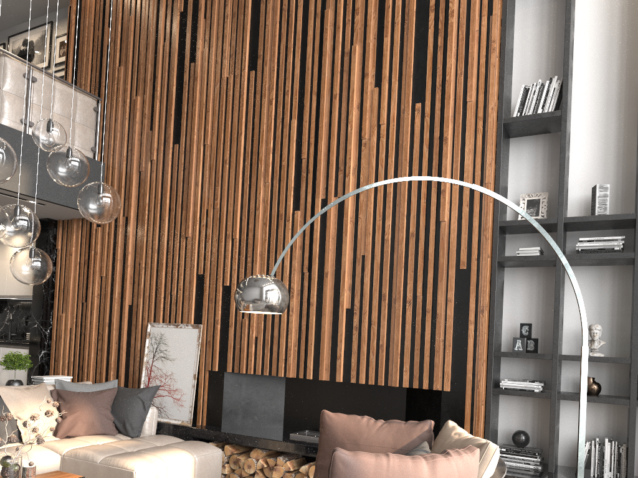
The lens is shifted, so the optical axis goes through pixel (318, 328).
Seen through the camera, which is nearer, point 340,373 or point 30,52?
point 340,373

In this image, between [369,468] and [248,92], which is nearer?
[369,468]

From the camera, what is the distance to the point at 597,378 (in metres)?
4.20

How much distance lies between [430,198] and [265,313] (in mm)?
1887

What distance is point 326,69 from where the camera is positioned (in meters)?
4.88

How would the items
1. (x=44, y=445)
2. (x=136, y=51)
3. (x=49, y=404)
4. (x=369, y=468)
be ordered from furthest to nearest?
1. (x=136, y=51)
2. (x=49, y=404)
3. (x=44, y=445)
4. (x=369, y=468)

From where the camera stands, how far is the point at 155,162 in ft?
19.1

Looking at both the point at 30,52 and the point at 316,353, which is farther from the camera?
the point at 30,52

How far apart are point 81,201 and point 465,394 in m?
2.98

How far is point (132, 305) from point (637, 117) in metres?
4.98

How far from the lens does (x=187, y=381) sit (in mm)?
5397

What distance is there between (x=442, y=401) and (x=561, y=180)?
189 cm

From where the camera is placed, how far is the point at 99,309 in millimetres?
6164

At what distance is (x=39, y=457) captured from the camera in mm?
4204

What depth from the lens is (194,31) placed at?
568 centimetres

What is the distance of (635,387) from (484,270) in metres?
1.32

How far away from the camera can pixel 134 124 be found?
5976 mm

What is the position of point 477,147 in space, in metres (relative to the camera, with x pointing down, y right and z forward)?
(-1.40, 1.23, 4.22)

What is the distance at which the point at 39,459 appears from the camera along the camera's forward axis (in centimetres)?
419

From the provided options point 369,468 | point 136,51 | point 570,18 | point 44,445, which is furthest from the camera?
point 136,51

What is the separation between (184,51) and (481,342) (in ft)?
14.2

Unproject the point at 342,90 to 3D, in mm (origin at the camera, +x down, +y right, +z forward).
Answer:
(-2090, 211, 4802)

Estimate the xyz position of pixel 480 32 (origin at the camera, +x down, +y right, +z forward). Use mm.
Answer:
(-2315, 1265, 4266)
